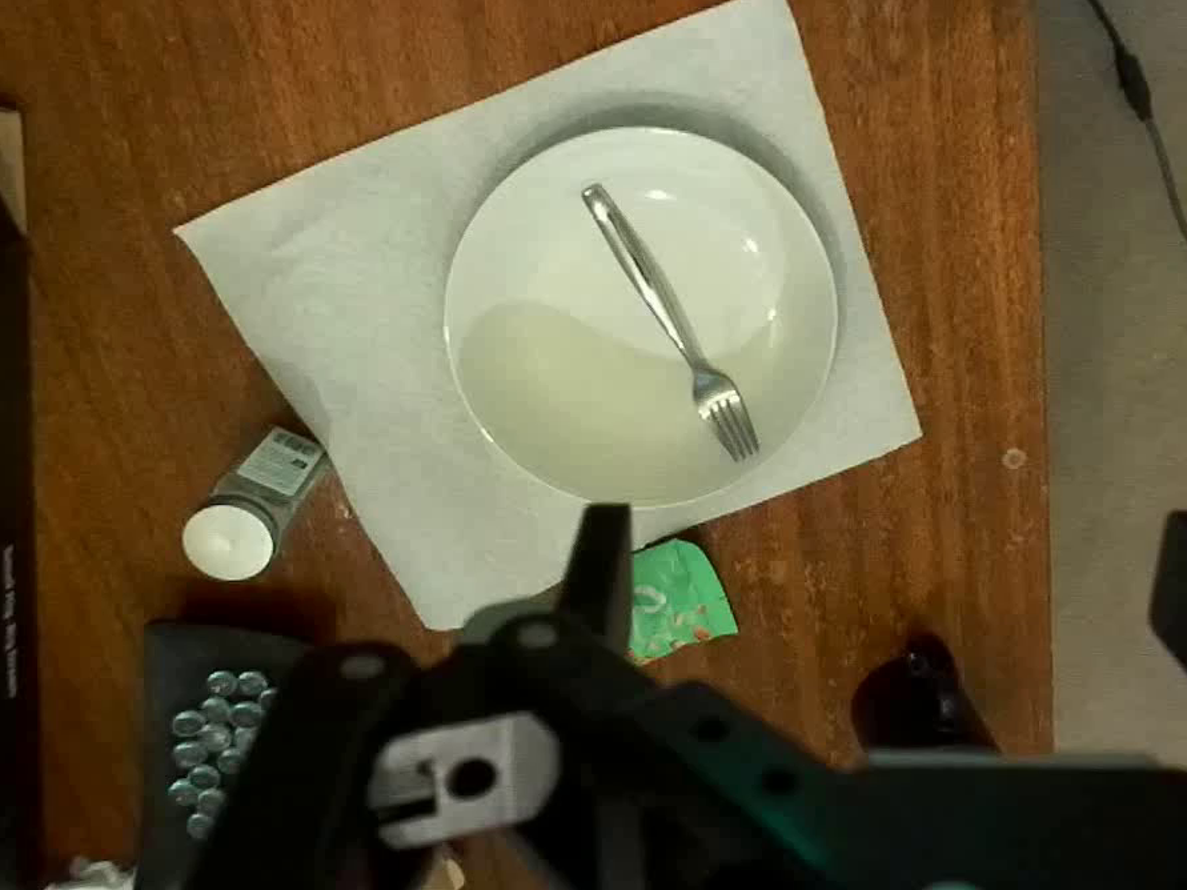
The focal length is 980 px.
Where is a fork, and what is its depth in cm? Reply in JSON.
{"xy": [654, 285], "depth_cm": 55.6}
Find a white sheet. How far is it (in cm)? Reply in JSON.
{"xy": [352, 327], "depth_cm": 55.0}
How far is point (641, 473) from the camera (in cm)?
59.0
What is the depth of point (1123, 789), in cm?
9.3
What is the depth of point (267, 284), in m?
0.540
